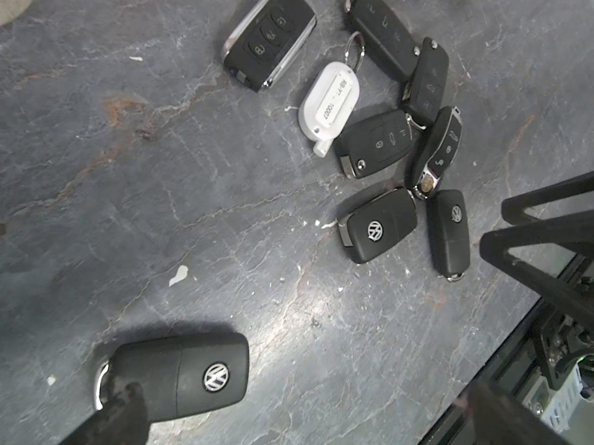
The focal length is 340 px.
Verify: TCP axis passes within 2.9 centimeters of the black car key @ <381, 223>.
no
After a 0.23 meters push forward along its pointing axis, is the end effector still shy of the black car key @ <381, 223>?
no
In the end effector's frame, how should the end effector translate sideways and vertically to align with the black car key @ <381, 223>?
right: 4.9 centimeters and down: 2.5 centimeters
